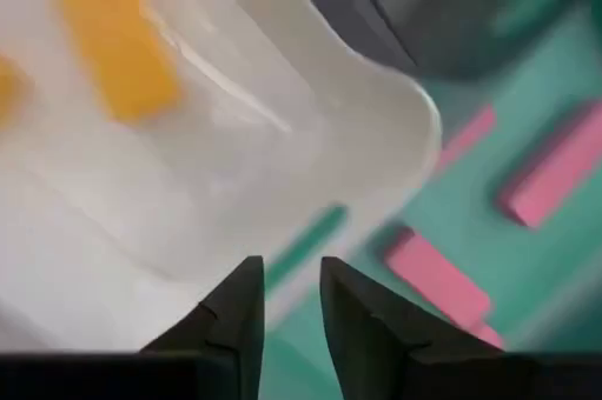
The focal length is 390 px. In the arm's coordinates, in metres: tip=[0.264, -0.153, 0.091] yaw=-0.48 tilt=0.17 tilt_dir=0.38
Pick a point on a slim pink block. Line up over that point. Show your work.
Slim pink block: at (533, 198)
Spot straight below the gripper: (251, 207)
Error right in the image ≈ 0.152 m
Error up in the image ≈ 0.004 m
Image right, in the arm's axes = (cos(yaw), sin(yaw)) = (cos(-0.48), sin(-0.48)) = (0.887, -0.462)
Image up, in the arm's axes = (-sin(yaw), cos(yaw)) = (0.462, 0.887)
Move = error right × image right + error up × image up = 0.152 × (0.887, -0.462) + 0.004 × (0.462, 0.887) = (0.137, -0.067) m
Target = tip + move = (0.264, -0.153) + (0.137, -0.067) = (0.401, -0.220) m
Distance to move = √(0.137² + (-0.067)²) = 0.153 m
Lined up before the move (within 0.02 m)? 0.153 ≥ 0.02, so no
